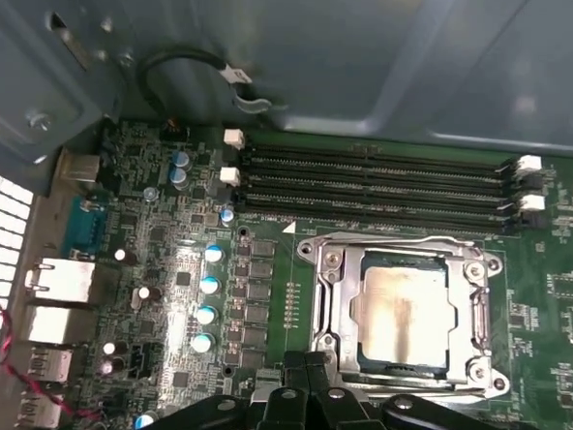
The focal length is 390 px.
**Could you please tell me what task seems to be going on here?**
A gripper appears to be working on assembling or disassembling a computer, near the processor socket.

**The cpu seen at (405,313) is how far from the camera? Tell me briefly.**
Around 7.0 inches.

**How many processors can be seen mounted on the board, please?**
There is one processor mounted on the board.

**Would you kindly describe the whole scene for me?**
The view looks down into an open grey metal case holding a green circuit board. A processor sits in a metal frame below a bank of long black memory slots, with metal ports and a red wire on the left. Black jaws reach in from the bottom edge.

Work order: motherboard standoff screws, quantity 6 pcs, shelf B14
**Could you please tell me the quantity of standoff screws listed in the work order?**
6 pcs

